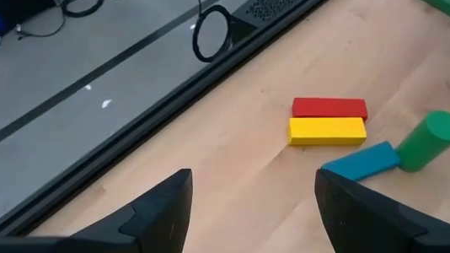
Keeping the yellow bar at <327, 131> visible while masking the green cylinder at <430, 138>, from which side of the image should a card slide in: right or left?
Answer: right
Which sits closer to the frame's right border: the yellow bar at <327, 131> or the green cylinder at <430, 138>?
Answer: the green cylinder
